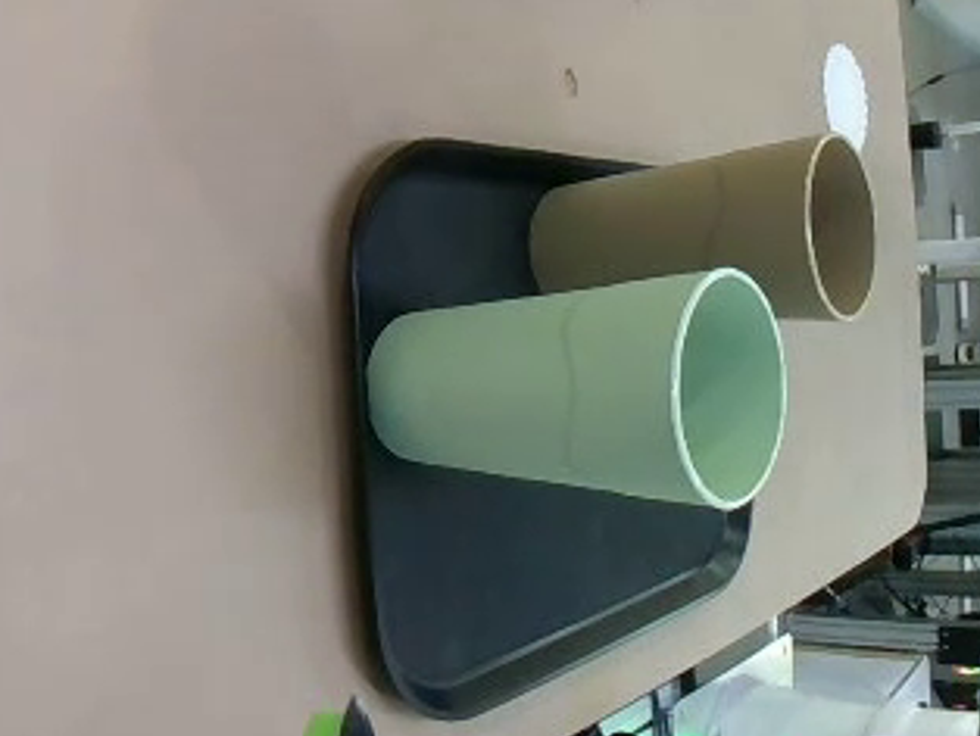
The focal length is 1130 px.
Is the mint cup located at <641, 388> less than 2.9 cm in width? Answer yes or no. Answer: No.
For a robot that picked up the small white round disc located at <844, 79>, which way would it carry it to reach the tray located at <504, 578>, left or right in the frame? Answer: left
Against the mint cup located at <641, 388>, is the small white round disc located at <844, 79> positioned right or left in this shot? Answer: right
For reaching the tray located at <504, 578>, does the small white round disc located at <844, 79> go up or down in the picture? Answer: down
